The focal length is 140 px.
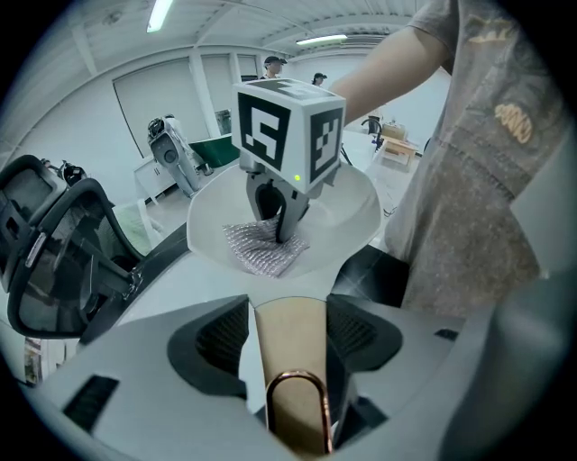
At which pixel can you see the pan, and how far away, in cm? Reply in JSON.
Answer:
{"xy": [352, 206], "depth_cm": 23.5}

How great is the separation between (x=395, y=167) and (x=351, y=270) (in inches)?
114.60

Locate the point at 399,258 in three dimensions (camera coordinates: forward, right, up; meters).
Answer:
(0.208, 0.208, -0.056)

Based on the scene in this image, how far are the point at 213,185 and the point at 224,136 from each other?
2.988 m

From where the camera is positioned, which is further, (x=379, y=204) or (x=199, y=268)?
(x=199, y=268)

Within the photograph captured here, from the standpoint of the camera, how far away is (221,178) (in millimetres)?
265

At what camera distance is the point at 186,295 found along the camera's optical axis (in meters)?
0.205

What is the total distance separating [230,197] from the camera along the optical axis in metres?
0.280

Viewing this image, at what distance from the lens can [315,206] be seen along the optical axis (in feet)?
0.962

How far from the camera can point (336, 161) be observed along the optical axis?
121mm

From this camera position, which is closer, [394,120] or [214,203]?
[214,203]

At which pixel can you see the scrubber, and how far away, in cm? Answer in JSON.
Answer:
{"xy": [261, 250], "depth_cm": 18.6}

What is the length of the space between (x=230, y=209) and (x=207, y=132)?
3.607 metres

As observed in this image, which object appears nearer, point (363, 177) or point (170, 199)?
point (363, 177)

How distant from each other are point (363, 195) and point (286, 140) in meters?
0.189

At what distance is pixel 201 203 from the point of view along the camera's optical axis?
21.8cm

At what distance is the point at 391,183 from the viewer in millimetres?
1680

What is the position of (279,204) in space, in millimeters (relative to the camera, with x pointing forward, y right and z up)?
(218, -13, 39)

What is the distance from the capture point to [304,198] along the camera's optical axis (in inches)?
5.84
